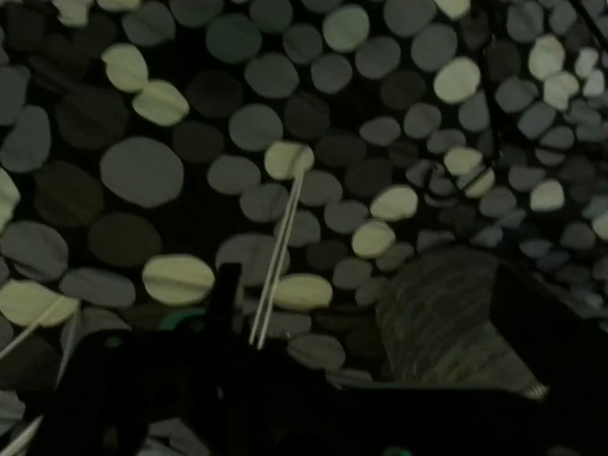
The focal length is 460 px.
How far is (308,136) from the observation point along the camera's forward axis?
19.37 inches

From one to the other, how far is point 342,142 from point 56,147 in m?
0.298

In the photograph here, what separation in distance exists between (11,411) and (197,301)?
0.319m

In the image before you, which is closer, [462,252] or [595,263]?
[462,252]

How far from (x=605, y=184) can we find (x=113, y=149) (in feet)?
1.853

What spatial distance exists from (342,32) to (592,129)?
0.303 meters

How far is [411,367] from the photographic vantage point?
1.650ft

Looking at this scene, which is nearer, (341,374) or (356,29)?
(356,29)

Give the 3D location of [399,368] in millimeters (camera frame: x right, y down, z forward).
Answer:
(109, 161, 539)

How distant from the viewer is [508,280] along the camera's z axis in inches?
6.04

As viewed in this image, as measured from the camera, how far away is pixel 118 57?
0.440m

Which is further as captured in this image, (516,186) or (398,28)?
(516,186)

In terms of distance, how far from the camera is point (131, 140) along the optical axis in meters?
0.472

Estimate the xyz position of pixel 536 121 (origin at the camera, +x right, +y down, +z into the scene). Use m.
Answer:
(0.251, -0.115, 0.520)

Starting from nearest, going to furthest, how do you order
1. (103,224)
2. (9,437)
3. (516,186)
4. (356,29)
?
(356,29) → (103,224) → (516,186) → (9,437)

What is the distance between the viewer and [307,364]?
0.664 metres

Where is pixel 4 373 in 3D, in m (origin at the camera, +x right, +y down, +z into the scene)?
(-0.400, 0.196, 0.600)

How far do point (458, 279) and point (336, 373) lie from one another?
0.253m

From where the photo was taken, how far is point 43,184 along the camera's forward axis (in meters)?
0.479

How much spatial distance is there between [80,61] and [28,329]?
0.343 m

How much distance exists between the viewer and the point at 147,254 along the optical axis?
0.530m

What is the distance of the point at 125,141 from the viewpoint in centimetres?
47.2

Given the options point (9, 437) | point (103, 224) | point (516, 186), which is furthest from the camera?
point (9, 437)
